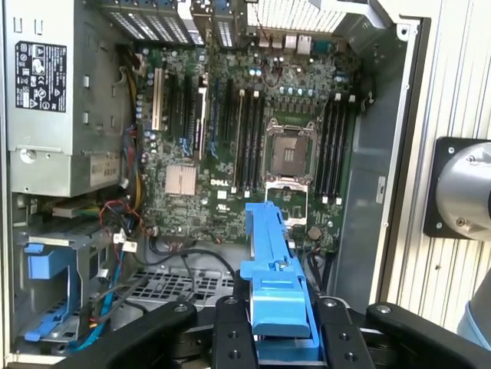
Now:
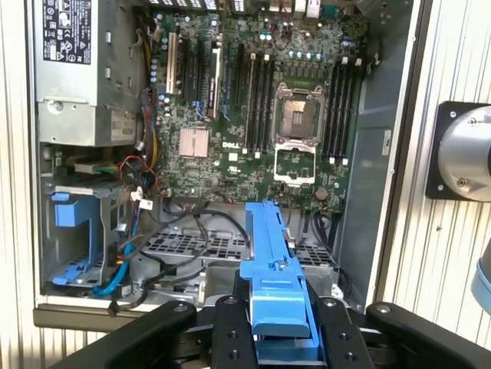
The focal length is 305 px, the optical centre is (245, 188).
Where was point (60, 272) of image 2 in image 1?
[35, 324]
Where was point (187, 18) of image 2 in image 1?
[174, 52]
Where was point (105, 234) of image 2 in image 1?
[83, 285]
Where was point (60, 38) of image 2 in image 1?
[33, 84]
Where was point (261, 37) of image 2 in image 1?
[251, 72]
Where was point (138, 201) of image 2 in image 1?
[121, 243]
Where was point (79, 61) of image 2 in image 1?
[53, 108]
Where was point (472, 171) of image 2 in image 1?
[472, 210]
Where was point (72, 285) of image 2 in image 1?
[46, 340]
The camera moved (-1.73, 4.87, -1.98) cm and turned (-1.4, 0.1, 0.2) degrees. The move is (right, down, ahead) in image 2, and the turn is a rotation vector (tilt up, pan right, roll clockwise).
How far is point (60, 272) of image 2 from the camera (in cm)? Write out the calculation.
In image 1: (35, 324)
Lens distortion: small
With the camera's turn undone = (35, 324) rotated by (1.4, -0.1, -0.2) degrees = (37, 316)
Shift in y = 316 − 272 = 44 px
Pixels from centre = 316 − 188 = 128 px
Depth = (focal length × move down − pixels from centre × move ahead) ÷ shift = (305 × 4.87 − 128 × (-1.98)) ÷ 44 = (1485.35 − (-253.44)) ÷ 44 = 1738.79 ÷ 44 = 39.5 cm
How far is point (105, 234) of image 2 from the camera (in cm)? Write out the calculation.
In image 1: (83, 285)
Lens distortion: small
With the camera's turn undone = (83, 285) rotated by (1.4, -0.1, -0.2) degrees = (84, 278)
Shift in y = 278 − 234 = 44 px
Pixels from centre = 278 − 188 = 90 px
Depth = (focal length × move down − pixels from centre × move ahead) ÷ shift = (305 × 4.87 − 90 × (-1.98)) ÷ 44 = (1485.35 − (-178.2)) ÷ 44 = 1663.55 ÷ 44 = 37.8 cm
